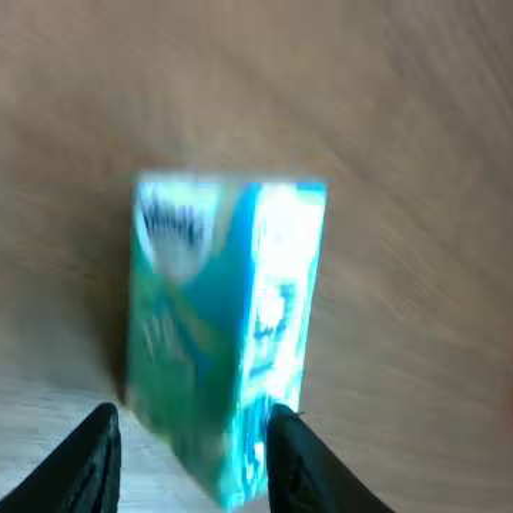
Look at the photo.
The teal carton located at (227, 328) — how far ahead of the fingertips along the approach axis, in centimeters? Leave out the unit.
0.5
